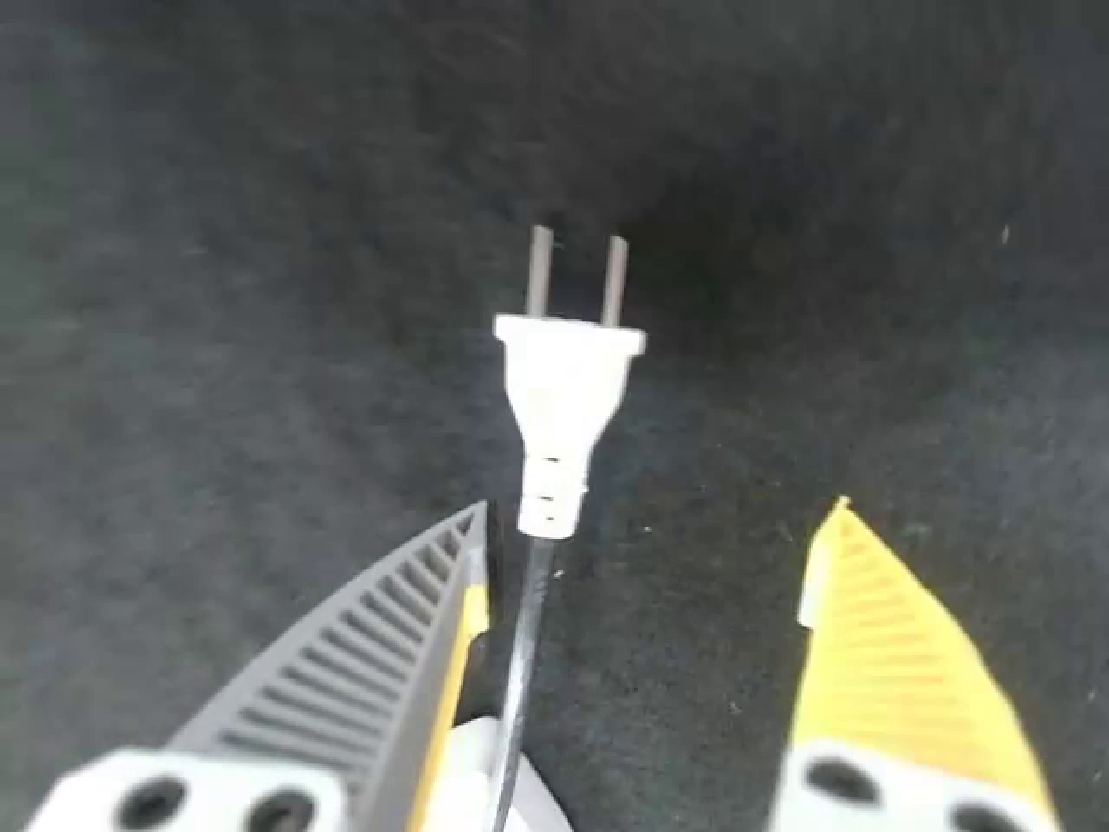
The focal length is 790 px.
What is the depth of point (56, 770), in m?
0.198
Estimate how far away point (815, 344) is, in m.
0.143
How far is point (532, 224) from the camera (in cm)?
13.8
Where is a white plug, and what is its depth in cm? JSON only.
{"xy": [564, 364], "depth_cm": 12.2}
